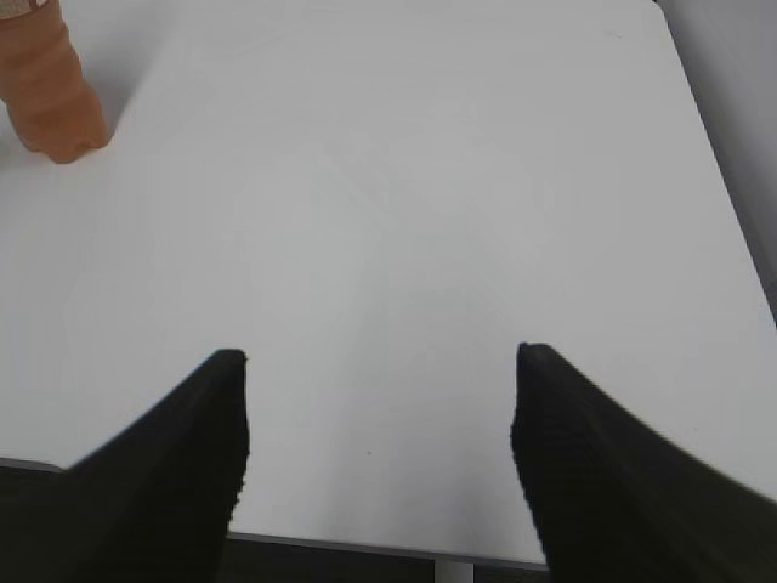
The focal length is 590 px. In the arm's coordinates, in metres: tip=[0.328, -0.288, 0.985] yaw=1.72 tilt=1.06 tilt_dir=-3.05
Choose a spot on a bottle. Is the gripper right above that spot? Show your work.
Bottle: pixel (55, 109)
Going straight down, the gripper lands at: (334, 578)
Offset right in the picture ≈ -0.202 m
Offset up in the picture ≈ 0.284 m
Picture right, in the arm's axes = (cos(yaw), sin(yaw)) = (cos(1.72), sin(1.72)) = (-0.149, 0.989)
Picture up, in the arm's axes = (-sin(yaw), cos(yaw)) = (-0.989, -0.149)
Move = offset right · picture right + offset up · picture up = -0.202 · (-0.149, 0.989) + 0.284 · (-0.989, -0.149) = (-0.251, -0.242) m
Goal = tip + move = (0.328, -0.288) + (-0.251, -0.242) = (0.077, -0.530) m
Length of the move = √((-0.251)² + (-0.242)²) = 0.349 m
Lined up (within 0.02 m)? 0.349 ≥ 0.02, so no
